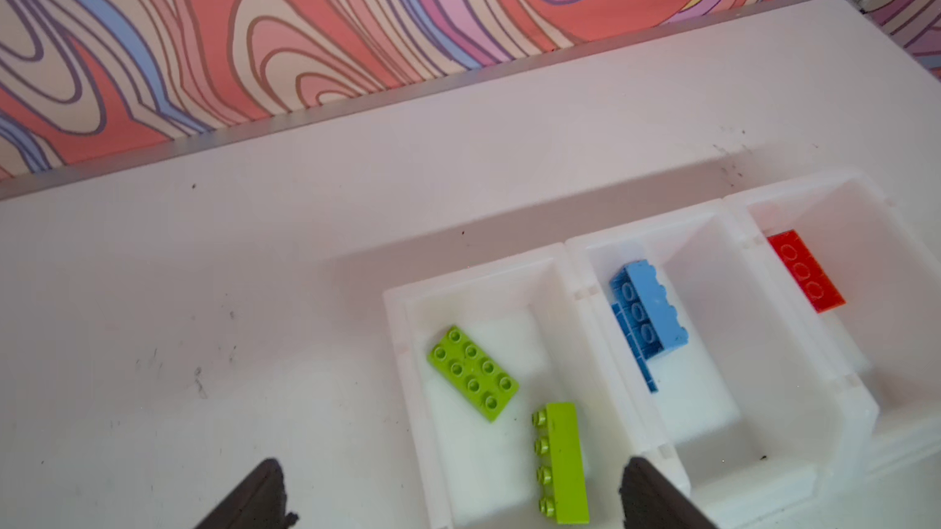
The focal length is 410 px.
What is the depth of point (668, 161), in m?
0.41
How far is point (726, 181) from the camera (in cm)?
39.9
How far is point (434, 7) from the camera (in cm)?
40.7
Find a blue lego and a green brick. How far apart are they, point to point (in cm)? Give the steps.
Blue lego: at (648, 322), depth ≈ 31.4 cm
Green brick: at (460, 360), depth ≈ 30.2 cm
Offset in the image plane ≈ 14.5 cm
Depth offset = 31.4 − 30.2 = 1.2 cm
Straight-line distance = √(offset in the image plane² + depth offset²) = √(14.5² + 1.2²) = 14.5 cm
